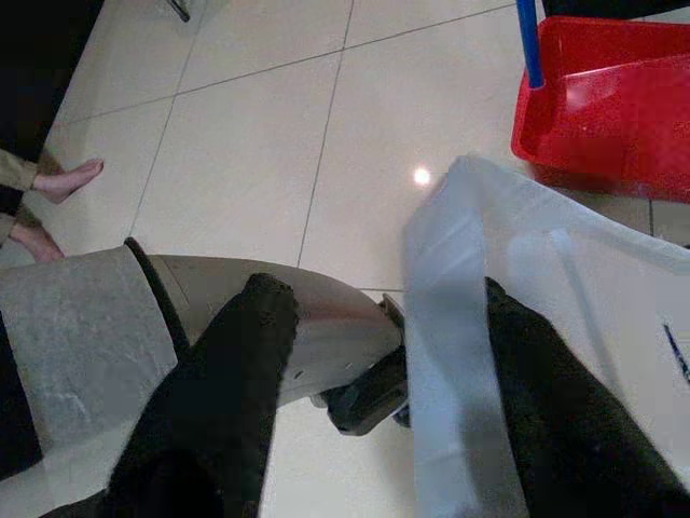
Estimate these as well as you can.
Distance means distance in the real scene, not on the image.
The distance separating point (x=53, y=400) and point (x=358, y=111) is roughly 33 inches.
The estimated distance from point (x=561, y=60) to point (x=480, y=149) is 7 inches.
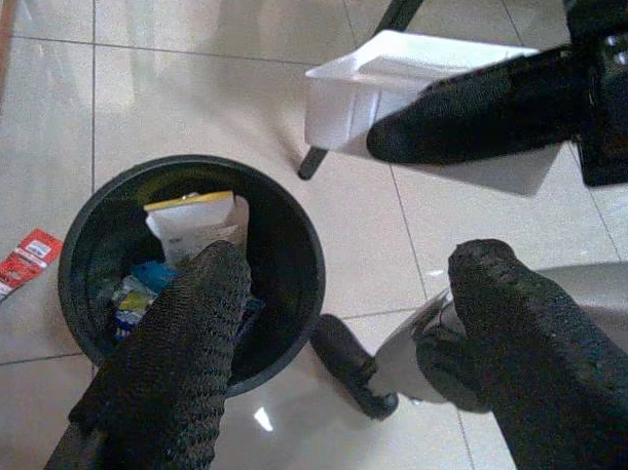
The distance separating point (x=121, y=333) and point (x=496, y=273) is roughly 18 inches.
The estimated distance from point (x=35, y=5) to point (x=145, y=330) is 36 inches.
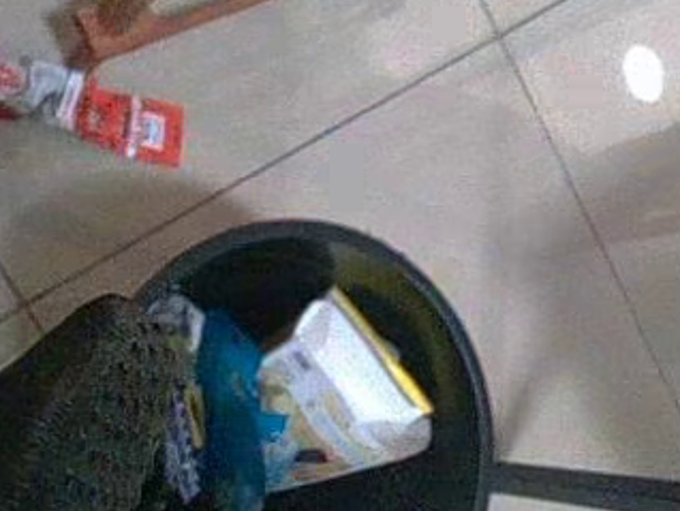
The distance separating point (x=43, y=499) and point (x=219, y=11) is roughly 25 inches.
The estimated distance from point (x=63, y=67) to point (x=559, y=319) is 21 inches.
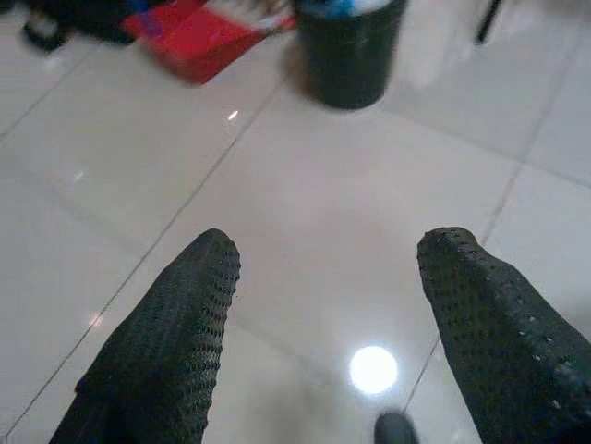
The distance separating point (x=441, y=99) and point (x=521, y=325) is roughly 35 inches.
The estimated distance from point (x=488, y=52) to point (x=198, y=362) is 41 inches.
